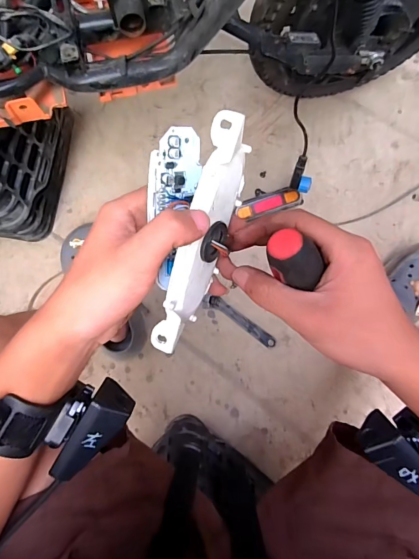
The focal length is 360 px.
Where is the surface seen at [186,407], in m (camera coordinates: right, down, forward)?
(-0.045, 0.246, 0.711)

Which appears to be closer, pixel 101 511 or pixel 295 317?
pixel 295 317

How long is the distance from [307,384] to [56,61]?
0.70m

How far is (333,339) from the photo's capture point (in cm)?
22.4

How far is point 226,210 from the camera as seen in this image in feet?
0.79

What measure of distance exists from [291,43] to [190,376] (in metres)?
0.60

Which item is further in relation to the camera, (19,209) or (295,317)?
(19,209)

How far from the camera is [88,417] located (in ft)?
0.80

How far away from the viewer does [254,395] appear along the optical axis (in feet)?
2.35

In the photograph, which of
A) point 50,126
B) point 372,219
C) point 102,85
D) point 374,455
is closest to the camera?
point 374,455

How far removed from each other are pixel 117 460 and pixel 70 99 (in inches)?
28.80

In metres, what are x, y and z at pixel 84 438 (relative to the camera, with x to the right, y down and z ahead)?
(-0.086, 0.108, 0.249)

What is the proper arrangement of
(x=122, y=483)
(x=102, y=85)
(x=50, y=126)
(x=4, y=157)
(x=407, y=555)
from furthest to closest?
(x=50, y=126) → (x=4, y=157) → (x=102, y=85) → (x=122, y=483) → (x=407, y=555)

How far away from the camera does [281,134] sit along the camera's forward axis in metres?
0.78

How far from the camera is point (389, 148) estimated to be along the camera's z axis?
0.79 meters

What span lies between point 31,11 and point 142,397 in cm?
66.1

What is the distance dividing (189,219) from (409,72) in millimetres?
897

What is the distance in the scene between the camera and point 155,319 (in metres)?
0.72

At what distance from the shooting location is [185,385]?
28.16 inches

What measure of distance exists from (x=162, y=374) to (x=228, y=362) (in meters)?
0.13

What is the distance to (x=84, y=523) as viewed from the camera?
1.042 ft

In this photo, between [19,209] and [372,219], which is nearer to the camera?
[19,209]

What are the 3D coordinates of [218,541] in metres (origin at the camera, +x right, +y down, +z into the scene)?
(0.009, 0.270, 0.390)
